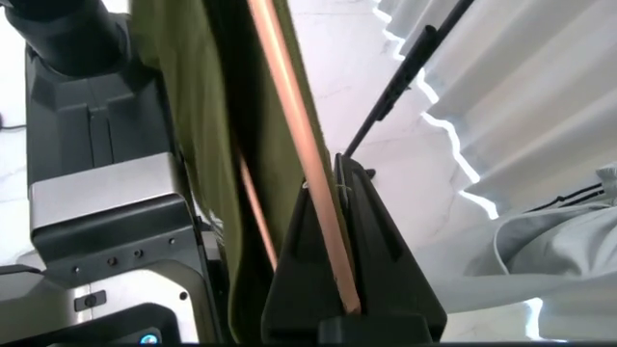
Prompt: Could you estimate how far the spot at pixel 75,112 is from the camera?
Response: 34.9 cm

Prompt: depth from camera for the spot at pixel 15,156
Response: 97.0 cm

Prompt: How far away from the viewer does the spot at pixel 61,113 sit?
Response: 34.7 cm

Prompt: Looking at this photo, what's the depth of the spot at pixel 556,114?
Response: 104.3 cm

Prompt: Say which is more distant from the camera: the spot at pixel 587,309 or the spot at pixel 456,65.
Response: The spot at pixel 456,65

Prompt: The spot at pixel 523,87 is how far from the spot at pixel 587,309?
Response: 80.9 cm

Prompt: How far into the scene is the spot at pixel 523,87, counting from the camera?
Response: 113.6 cm

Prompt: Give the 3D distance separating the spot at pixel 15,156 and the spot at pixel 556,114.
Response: 178.2 cm

